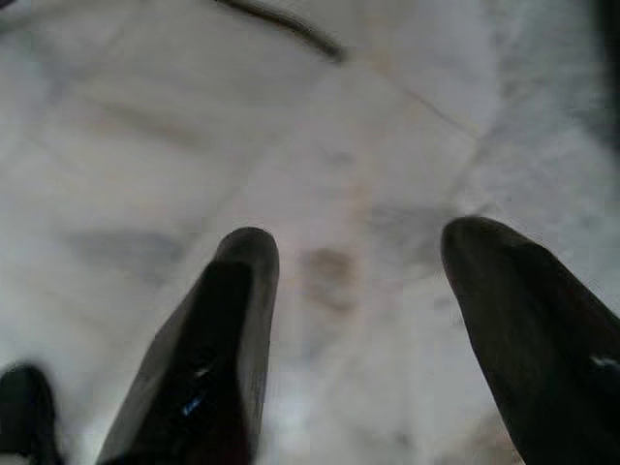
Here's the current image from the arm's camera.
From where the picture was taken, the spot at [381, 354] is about 59 centimeters away.
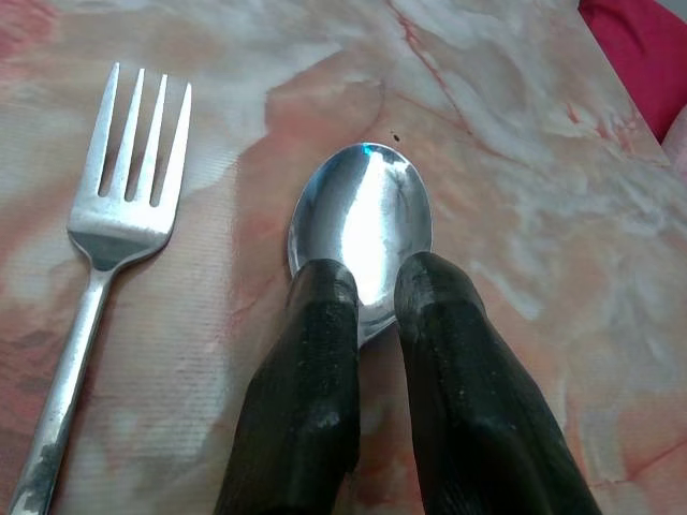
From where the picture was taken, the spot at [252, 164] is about 14 centimeters away.
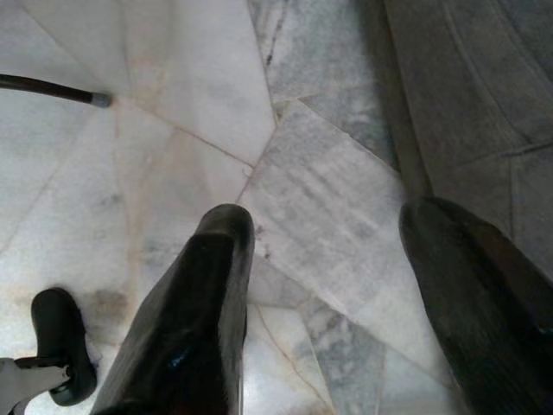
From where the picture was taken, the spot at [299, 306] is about 66 centimeters away.
